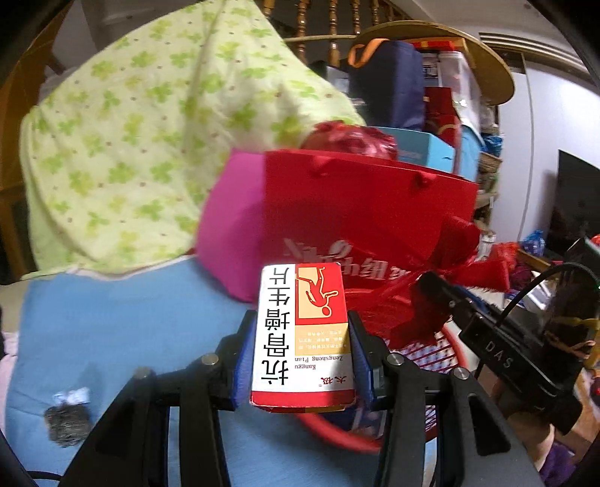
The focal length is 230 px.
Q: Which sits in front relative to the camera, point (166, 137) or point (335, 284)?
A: point (335, 284)
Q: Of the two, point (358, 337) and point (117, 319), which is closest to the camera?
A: point (358, 337)
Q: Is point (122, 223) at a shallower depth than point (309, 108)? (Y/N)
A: N
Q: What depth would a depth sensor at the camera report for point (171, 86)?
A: 66.6 cm
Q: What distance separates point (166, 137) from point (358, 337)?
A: 102.7 cm
